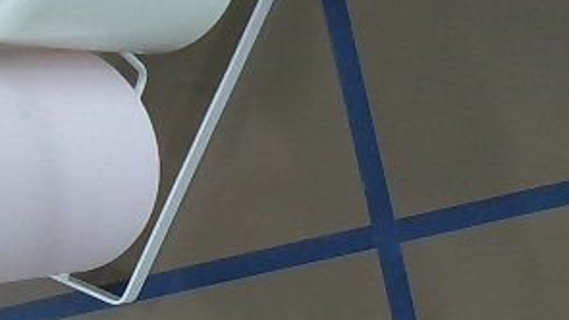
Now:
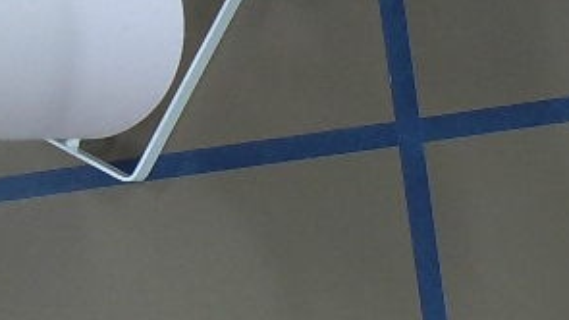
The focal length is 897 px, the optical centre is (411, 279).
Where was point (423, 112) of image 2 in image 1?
[397, 214]
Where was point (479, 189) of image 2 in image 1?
[457, 283]
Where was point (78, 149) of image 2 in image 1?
[68, 278]
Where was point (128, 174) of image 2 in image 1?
[118, 297]
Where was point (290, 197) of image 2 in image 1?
[275, 305]
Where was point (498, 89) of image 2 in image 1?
[467, 186]
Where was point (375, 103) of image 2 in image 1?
[350, 209]
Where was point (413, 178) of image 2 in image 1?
[393, 277]
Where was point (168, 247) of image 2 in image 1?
out of view
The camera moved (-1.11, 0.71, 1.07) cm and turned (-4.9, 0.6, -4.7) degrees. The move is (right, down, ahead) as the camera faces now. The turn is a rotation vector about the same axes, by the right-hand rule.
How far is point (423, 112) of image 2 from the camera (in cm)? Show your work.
Match in image 1: (397, 214)
Lens distortion: small
With the camera's turn undone = (397, 214) rotated by (4.9, -0.6, 4.7) degrees = (396, 135)
Disparity in x = 396 - 423 = -27 px
Pixels from centre = 396 - 411 = -15 px
Depth = (focal length * move right - pixels from centre * move ahead) / disparity = (897 * (-1.11) - (-15) * 1.07) / (-27) = (-995.67 - (-16.05)) / (-27) = -979.62 / (-27) = 36.3 cm
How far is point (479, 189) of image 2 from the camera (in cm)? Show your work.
Match in image 1: (457, 283)
Lens distortion: small
With the camera's turn undone = (457, 283) rotated by (4.9, -0.6, 4.7) degrees = (450, 210)
Disparity in x = 450 - 479 = -29 px
Pixels from centre = 450 - 411 = 39 px
Depth = (focal length * move right - pixels from centre * move ahead) / disparity = (897 * (-1.11) - 39 * 1.07) / (-29) = (-995.67 - 41.73) / (-29) = -1037.4 / (-29) = 35.8 cm
